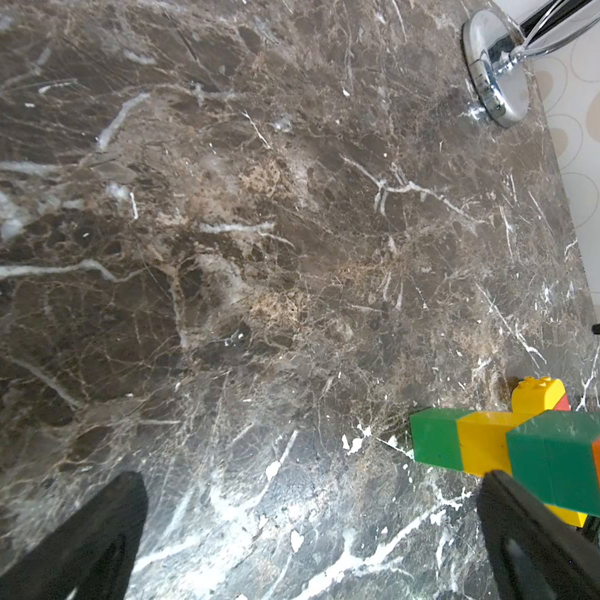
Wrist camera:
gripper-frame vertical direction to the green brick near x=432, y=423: down
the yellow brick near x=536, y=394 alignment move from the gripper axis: 23.1 centimeters to the right, then 14.7 centimeters down
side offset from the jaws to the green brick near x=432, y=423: 8.5 centimeters to the right
